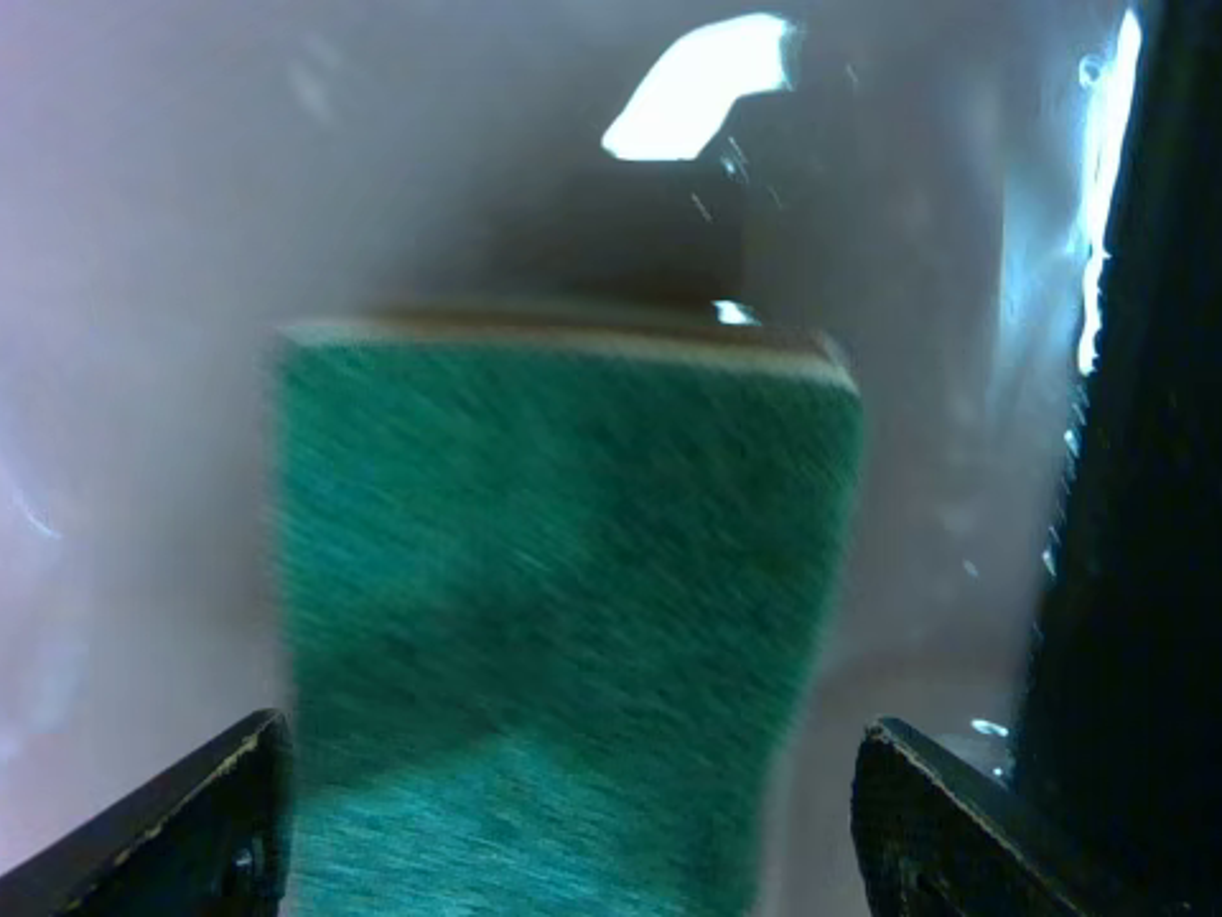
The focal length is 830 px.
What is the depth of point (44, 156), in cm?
9.9
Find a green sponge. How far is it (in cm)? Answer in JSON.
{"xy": [563, 492], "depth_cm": 7.7}
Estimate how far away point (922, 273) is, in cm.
9.8
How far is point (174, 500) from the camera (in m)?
0.109
